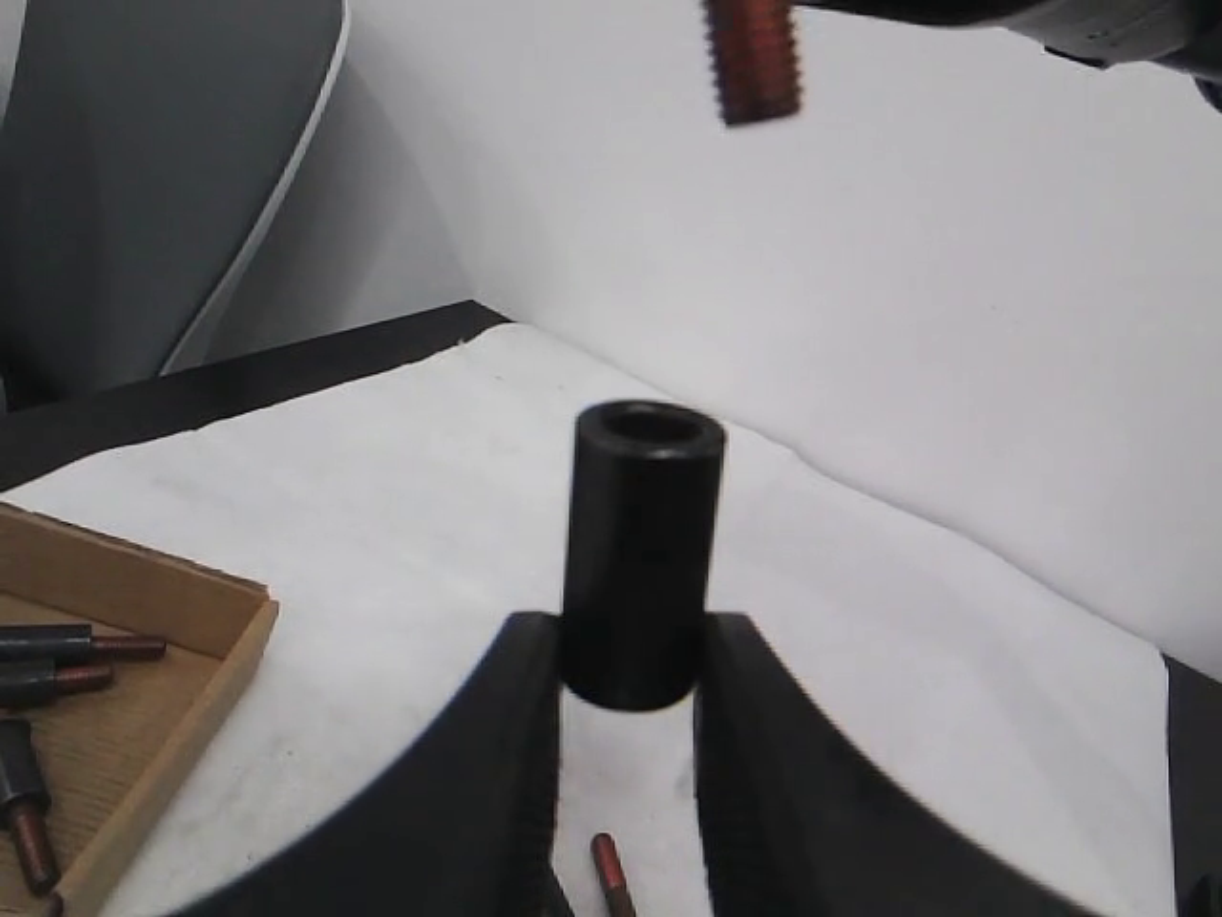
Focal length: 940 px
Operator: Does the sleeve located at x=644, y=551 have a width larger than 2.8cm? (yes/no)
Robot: No
